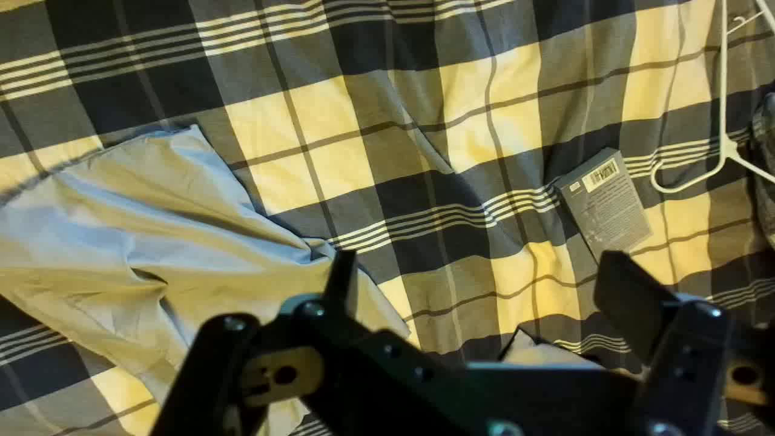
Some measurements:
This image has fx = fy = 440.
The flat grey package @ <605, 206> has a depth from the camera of 70.6 centimeters.
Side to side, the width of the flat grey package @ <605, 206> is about 10.7 centimeters.
